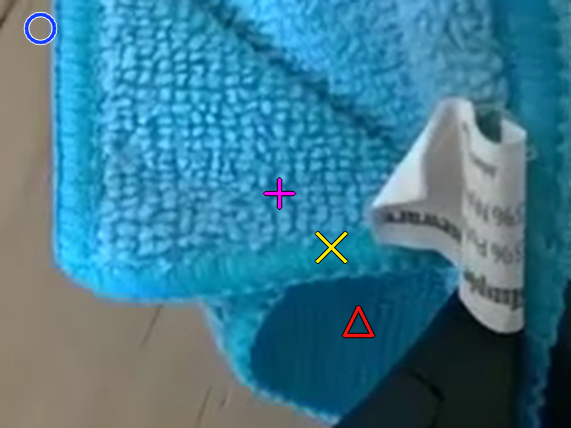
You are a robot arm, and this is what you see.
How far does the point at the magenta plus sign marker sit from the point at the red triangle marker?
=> 2.4cm
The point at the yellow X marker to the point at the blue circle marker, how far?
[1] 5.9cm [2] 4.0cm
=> 1
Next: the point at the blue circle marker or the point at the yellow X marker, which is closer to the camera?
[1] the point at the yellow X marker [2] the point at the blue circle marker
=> 1
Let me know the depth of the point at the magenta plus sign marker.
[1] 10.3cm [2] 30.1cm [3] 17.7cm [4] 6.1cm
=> 1
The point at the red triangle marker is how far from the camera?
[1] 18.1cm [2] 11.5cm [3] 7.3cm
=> 2
